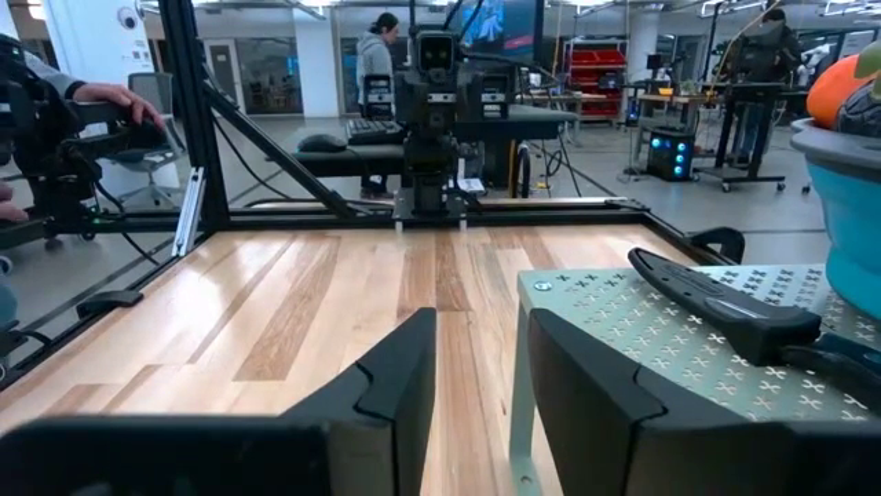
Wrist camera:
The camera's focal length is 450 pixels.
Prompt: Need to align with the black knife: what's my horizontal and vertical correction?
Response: right: 11.4 centimeters, then down: 3.2 centimeters

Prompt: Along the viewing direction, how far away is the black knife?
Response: 16.6 centimeters

